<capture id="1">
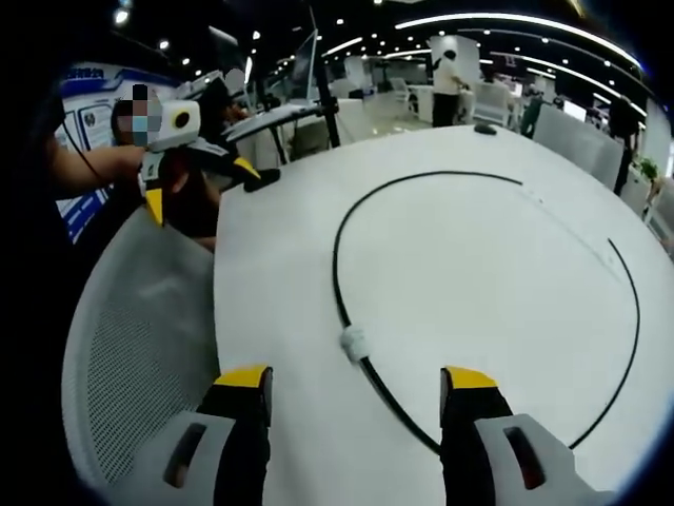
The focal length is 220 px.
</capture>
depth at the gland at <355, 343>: 18.8 centimeters
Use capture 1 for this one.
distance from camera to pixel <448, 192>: 36.1 centimeters
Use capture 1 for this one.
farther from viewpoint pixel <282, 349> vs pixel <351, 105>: pixel <351, 105>
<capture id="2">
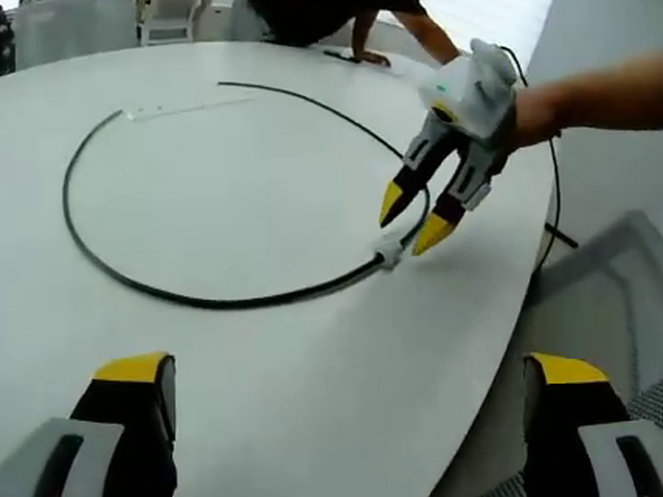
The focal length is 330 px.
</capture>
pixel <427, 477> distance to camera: 17.7 centimeters
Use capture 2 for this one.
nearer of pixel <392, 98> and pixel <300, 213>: pixel <300, 213>
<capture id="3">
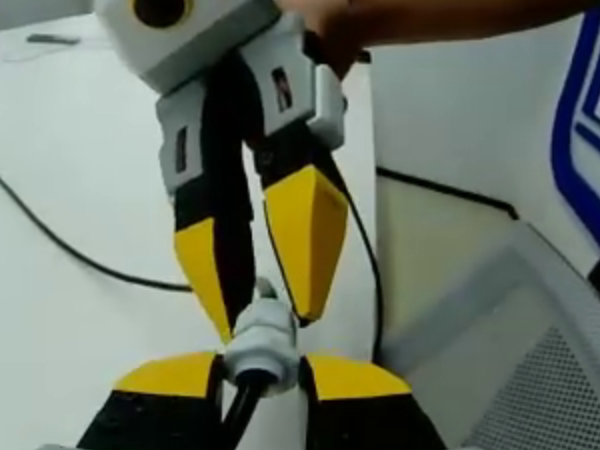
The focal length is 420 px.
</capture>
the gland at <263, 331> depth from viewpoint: 11.9 centimeters
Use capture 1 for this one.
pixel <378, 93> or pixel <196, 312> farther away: pixel <378, 93>
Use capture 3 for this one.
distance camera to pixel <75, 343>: 29.0 centimeters
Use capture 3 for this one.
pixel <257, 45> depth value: 18.2 centimeters
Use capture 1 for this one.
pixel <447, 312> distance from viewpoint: 21.0 centimeters
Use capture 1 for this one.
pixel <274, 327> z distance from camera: 22.9 centimeters
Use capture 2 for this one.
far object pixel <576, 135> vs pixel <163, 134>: pixel <576, 135>
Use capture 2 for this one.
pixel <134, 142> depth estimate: 38.3 centimeters
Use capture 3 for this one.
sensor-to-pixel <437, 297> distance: 34.0 centimeters
